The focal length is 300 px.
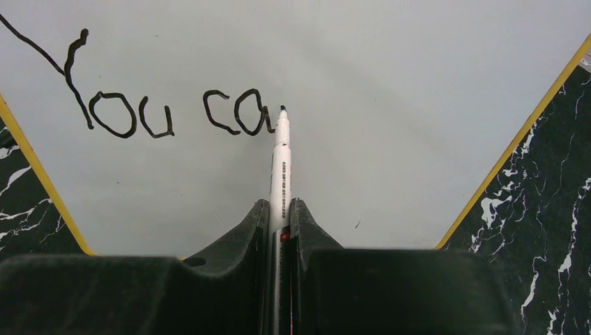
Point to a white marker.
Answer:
[281, 167]

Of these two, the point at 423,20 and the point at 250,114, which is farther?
the point at 250,114

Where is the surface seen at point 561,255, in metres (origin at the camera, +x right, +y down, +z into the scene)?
(0.348, 0.110, 0.392)

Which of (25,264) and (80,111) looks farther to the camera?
(80,111)

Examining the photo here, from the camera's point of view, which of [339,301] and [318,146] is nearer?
[339,301]

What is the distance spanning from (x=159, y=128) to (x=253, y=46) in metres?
0.080

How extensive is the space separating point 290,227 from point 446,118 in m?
0.150

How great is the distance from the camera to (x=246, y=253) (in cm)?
8.2

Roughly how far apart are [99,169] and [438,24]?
0.766 ft

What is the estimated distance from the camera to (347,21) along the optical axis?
0.161 meters

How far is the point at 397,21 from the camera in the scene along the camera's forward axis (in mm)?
163

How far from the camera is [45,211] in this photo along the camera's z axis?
299 millimetres

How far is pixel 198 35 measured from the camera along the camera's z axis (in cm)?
15.8

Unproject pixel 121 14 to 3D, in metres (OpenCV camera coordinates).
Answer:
(-0.087, -0.078, 0.149)

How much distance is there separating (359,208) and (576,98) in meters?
0.437

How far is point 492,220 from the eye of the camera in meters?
0.384

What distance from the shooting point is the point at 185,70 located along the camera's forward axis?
17.0cm

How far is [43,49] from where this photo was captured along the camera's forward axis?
0.156m
